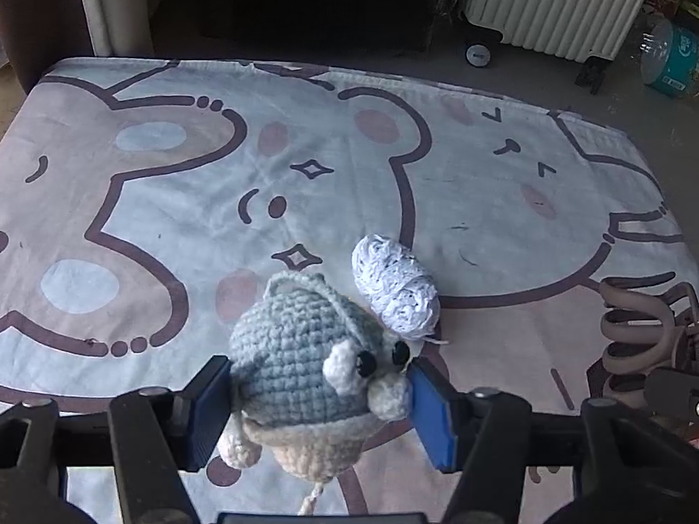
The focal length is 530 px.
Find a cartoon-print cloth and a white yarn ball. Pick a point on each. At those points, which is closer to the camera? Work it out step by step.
Cartoon-print cloth: at (142, 197), depth ≈ 42.6 cm
White yarn ball: at (398, 290), depth ≈ 35.7 cm
Comparison: 35.7 < 42.6
Closer to the camera: white yarn ball
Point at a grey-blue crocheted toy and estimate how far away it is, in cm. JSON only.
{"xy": [320, 379], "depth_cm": 13.3}
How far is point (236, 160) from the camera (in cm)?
46.5
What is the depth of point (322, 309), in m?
0.14
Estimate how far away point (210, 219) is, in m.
0.42
